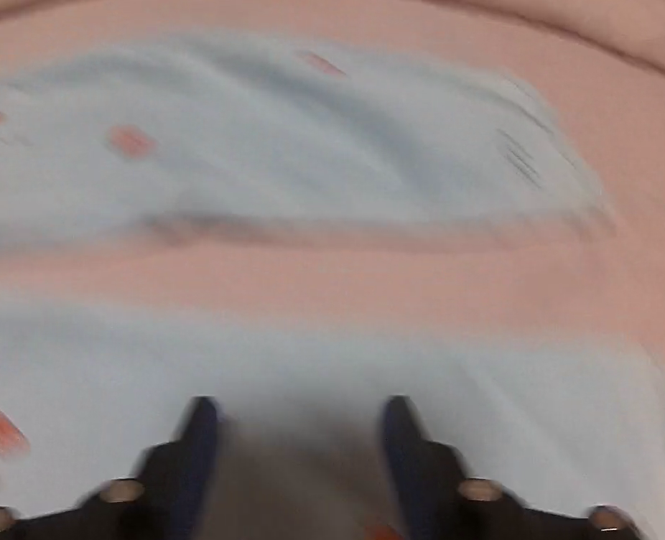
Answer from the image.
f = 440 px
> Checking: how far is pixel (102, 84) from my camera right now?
26.2 centimetres
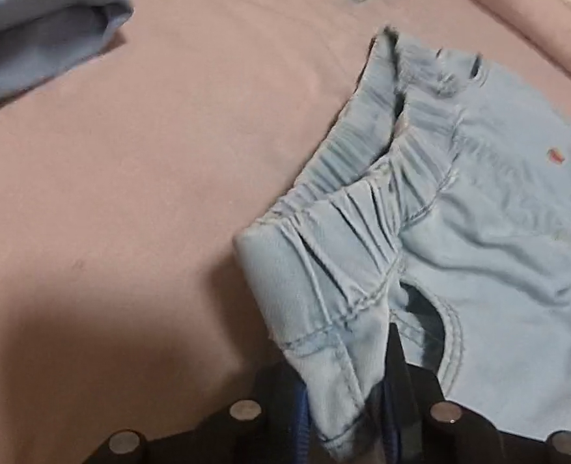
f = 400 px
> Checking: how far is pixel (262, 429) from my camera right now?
7.5 centimetres
